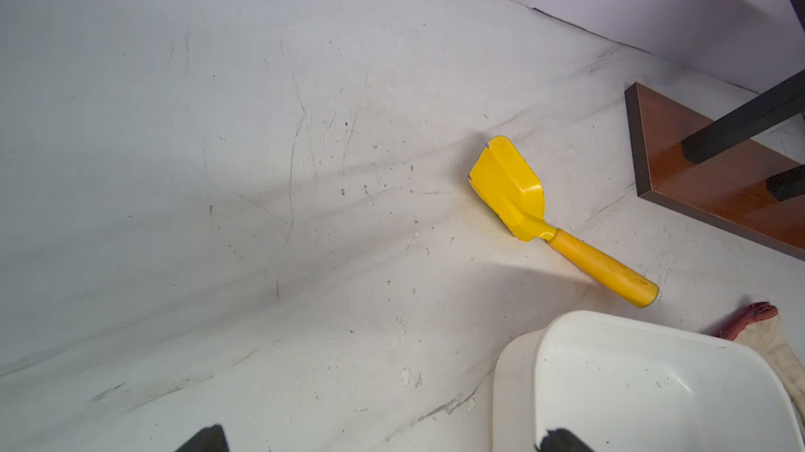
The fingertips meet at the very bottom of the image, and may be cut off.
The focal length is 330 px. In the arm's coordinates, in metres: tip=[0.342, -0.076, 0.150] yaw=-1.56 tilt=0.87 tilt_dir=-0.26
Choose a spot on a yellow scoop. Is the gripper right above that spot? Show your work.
Yellow scoop: at (504, 182)
Going straight down, the gripper lands at: (328, 417)
Error right in the picture ~ 0.143 m
Error up in the picture ~ 0.179 m
Picture right, in the arm's axes = (cos(yaw), sin(yaw)) = (cos(-1.56), sin(-1.56)) = (0.011, -1.000)
Picture up, in the arm's axes = (-sin(yaw), cos(yaw)) = (1.000, 0.011)
Move = error right * picture right + error up * picture up = 0.143 * (0.011, -1.000) + 0.179 * (1.000, 0.011) = (0.181, -0.141) m
Target = tip + move = (0.342, -0.076) + (0.181, -0.141) = (0.523, -0.217) m
Distance to move = sqrt(0.181**2 + (-0.141)**2) = 0.229 m
Lined up (within 0.02 m)? 0.229 >= 0.02, so no
